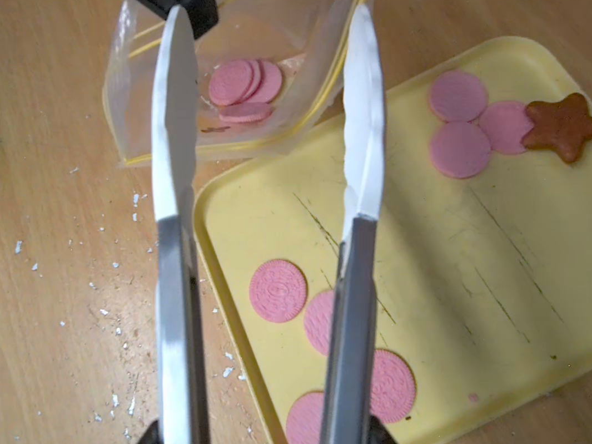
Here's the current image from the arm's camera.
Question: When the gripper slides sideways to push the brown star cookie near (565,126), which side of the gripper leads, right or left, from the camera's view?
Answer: Right

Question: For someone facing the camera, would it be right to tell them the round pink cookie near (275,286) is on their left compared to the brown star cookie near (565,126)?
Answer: No

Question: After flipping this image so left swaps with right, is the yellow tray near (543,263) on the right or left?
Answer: Left

